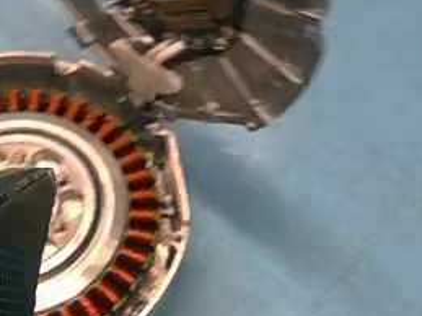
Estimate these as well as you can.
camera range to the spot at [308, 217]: 22.6 cm
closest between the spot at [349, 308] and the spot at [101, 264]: the spot at [101, 264]
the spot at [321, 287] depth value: 21.5 cm
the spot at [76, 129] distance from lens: 19.3 cm
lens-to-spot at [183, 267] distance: 21.3 cm
